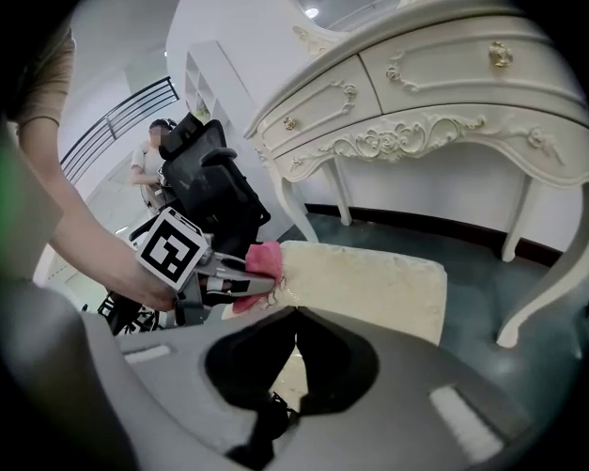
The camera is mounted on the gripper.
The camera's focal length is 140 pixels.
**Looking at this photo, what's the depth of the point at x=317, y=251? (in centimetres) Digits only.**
27.5

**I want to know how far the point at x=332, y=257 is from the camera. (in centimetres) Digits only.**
24.6

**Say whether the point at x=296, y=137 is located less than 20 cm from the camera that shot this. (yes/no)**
no

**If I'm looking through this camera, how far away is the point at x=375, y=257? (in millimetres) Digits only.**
203

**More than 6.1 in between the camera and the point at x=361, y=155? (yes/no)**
yes

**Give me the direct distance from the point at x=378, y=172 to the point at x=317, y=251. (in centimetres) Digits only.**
67.1

